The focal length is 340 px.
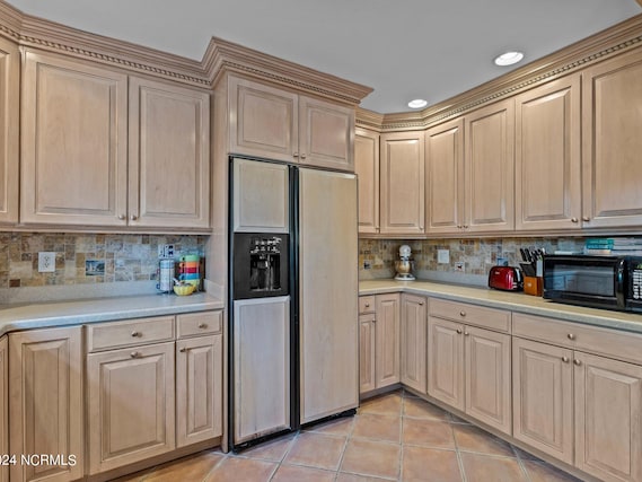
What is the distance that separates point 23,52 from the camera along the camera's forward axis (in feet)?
6.23

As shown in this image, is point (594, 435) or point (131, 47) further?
point (131, 47)

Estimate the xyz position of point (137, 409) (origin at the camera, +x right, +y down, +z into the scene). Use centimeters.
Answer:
(-99, 91, 189)

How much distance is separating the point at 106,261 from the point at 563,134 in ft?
9.99

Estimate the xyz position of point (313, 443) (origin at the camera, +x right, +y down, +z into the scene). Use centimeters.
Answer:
(-5, 130, 220)

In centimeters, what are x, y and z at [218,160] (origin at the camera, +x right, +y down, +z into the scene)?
(-66, -52, 223)

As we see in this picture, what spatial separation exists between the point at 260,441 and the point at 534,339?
1782 mm

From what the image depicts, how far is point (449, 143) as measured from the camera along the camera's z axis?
280cm

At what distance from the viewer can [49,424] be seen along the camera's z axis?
1710 millimetres

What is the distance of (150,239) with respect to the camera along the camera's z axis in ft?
8.10

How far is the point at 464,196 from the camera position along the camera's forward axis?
2.68 m

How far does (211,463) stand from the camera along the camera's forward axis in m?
2.02

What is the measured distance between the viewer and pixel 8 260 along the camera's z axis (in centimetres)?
211

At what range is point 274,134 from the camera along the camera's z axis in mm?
2231

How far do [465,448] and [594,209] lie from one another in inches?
64.7

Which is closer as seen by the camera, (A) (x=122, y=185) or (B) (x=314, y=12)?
(B) (x=314, y=12)

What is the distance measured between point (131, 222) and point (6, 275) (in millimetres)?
767

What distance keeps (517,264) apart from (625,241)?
81 cm

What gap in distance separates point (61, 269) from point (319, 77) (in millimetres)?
2079

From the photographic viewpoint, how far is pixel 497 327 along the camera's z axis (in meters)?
2.11
